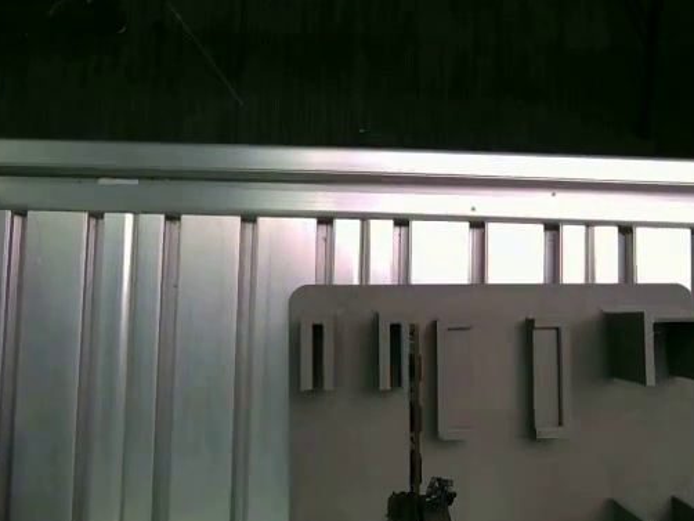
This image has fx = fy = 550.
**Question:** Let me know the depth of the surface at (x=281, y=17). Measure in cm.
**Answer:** 112.2

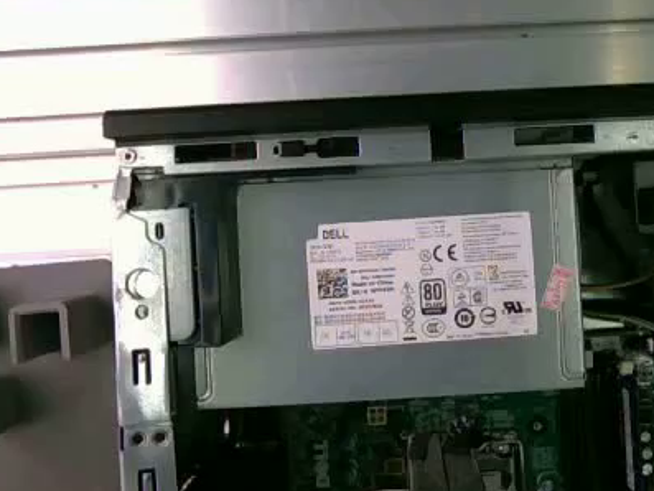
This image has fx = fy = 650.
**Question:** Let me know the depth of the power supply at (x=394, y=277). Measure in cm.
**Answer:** 22.3

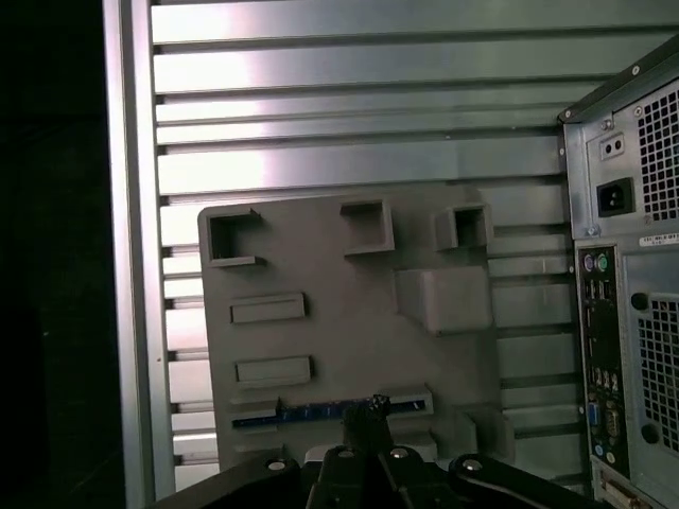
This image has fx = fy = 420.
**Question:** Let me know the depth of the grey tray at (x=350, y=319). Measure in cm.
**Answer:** 31.6

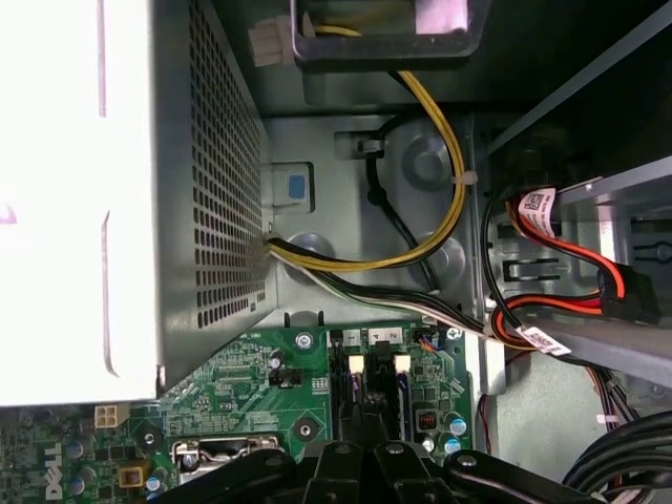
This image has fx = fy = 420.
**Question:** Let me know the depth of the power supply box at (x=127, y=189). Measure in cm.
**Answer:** 6.3

